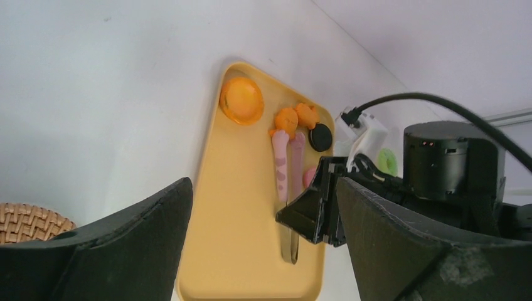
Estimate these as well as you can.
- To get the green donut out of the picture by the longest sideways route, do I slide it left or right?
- left
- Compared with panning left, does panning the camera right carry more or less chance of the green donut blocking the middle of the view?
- more
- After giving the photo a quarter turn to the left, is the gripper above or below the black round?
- below
